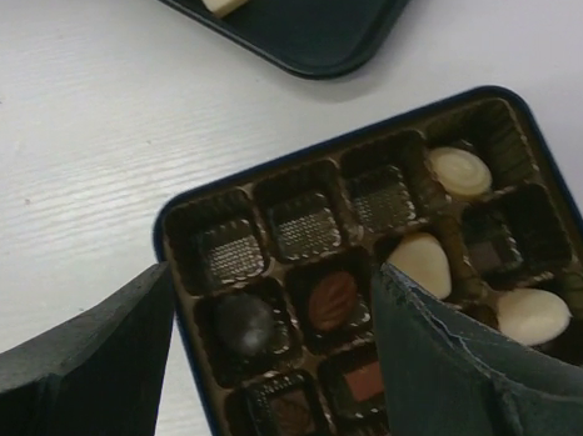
The dark blue box at (x=325, y=150) appears at a camera distance of 24.7cm.
The side-to-side move that centers the gripper on the dark blue box at (x=325, y=150) is 2.4cm to the right.
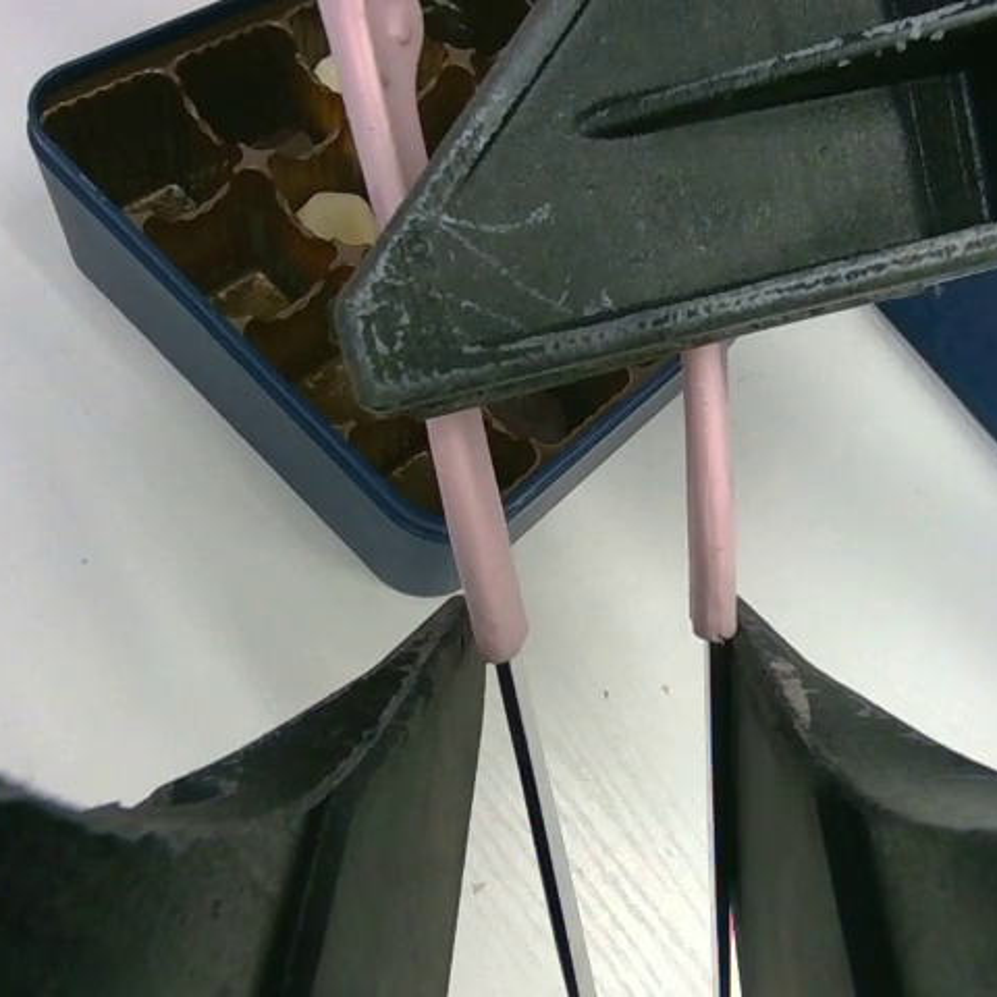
The blue box at (x=221, y=374) appears at a camera distance of 25.9cm.
The side-to-side move that centers the gripper on the blue box at (x=221, y=374) is 10.9cm to the left.
